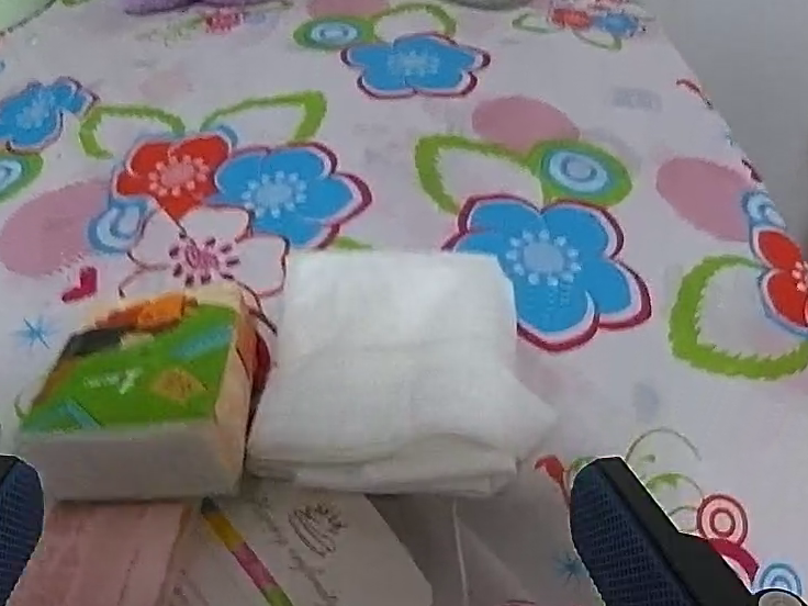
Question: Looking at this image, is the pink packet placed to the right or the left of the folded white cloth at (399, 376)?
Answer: Left

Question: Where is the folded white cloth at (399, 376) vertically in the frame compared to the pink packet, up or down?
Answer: Up

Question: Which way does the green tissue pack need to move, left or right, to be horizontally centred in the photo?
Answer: Right

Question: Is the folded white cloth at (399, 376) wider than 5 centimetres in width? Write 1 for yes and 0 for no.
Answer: 1

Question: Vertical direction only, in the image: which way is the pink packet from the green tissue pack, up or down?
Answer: Down

